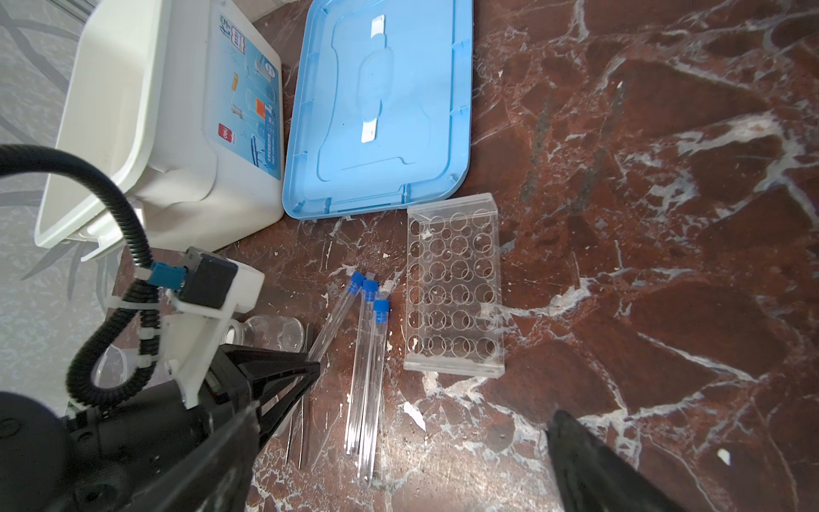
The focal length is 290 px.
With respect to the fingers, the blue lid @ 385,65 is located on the left.
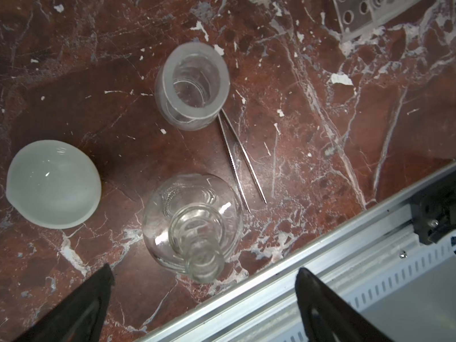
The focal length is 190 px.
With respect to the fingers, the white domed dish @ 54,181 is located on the left.
